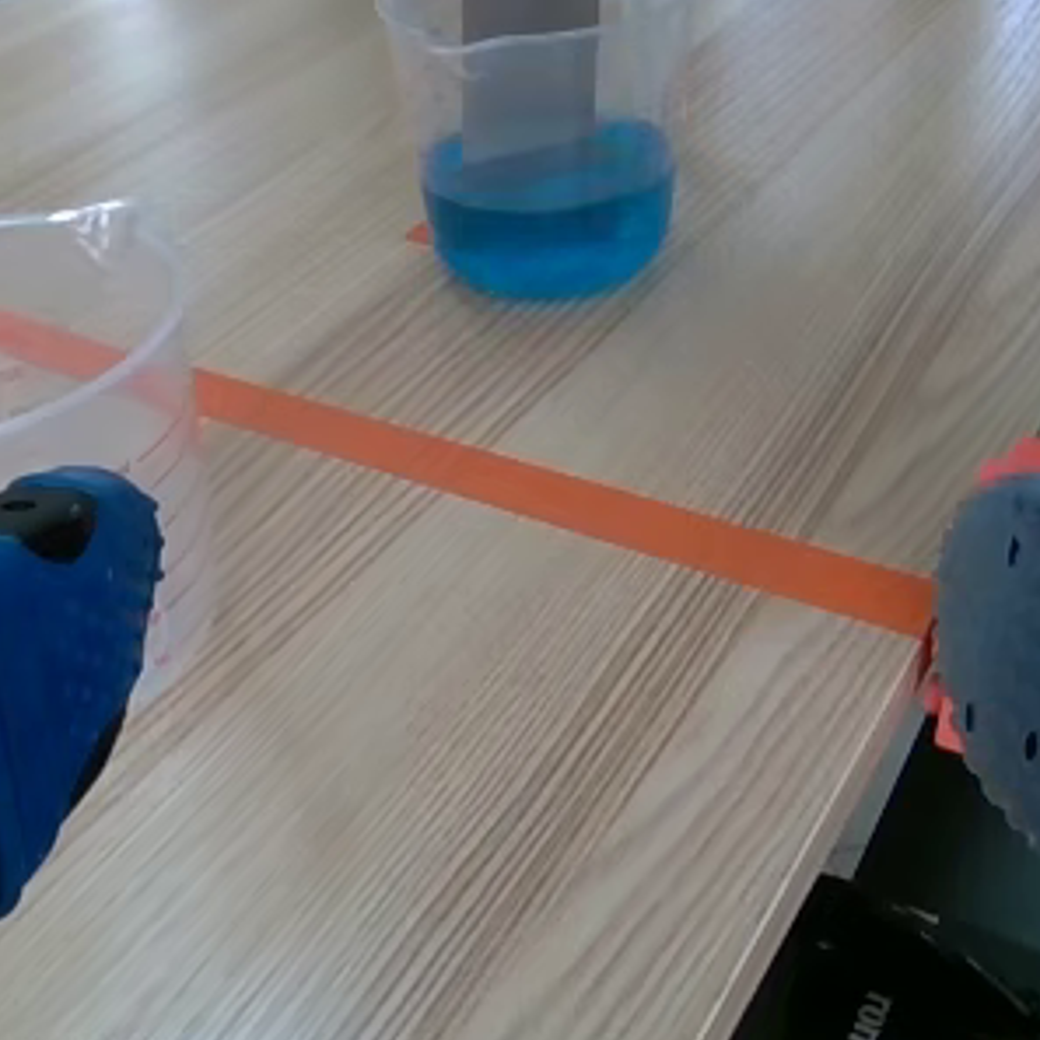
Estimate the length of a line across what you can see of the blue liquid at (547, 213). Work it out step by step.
Physical size: about 7.4 cm
Edges: (431, 225), (671, 201)
Size in the image = sqrt((671 - 431)^2 + (225 - 201)^2) = 241 px
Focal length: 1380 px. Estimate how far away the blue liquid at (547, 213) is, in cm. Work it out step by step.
Distance from the camera = focal length * physical size / size in the image = 1380 * 7.4 / 241 = 42.4 cm
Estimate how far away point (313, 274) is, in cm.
46.0
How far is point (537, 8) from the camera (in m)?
0.390
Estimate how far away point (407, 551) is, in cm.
33.7
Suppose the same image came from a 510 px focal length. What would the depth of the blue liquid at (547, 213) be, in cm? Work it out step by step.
Distance from the camera = focal length * physical size / size in the image = 510 * 7.4 / 241 = 15.7 cm
